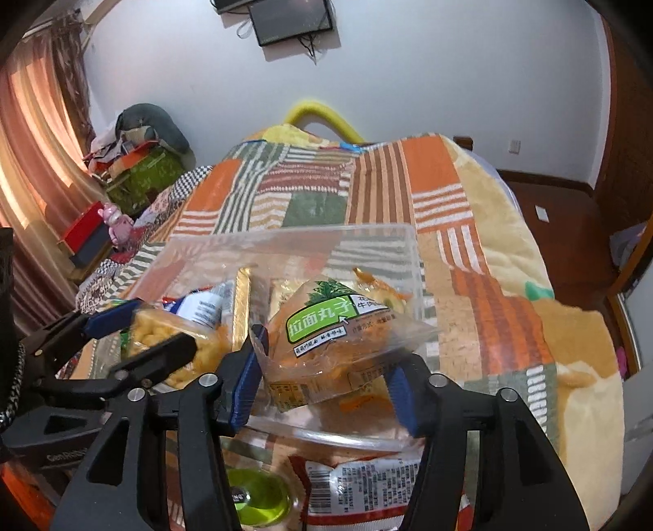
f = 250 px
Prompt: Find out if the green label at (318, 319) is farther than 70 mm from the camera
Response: Yep.

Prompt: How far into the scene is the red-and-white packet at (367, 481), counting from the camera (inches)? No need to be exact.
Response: 4 in.

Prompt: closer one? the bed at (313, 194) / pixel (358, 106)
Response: The bed at (313, 194).

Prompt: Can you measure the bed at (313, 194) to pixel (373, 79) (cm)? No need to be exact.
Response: 107 cm.

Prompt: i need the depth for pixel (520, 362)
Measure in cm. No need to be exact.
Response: 14 cm.

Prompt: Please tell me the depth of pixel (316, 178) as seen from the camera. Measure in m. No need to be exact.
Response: 0.49 m.

